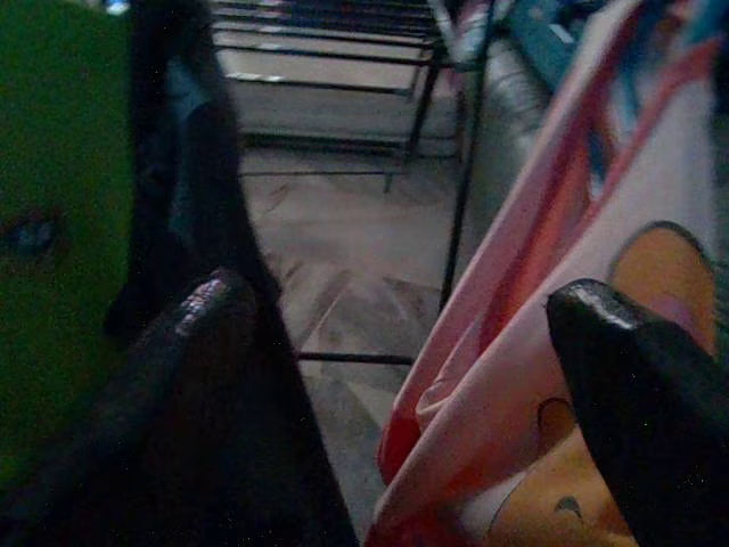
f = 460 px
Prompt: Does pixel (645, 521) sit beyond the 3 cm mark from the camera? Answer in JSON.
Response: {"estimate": true}

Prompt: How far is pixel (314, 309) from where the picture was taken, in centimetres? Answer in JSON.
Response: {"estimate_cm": 104.9}

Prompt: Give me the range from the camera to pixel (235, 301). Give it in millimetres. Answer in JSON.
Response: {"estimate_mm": 90}

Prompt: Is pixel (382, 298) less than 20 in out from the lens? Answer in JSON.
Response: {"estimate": false}

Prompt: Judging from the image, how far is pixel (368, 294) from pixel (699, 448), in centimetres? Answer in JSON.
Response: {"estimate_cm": 102.3}

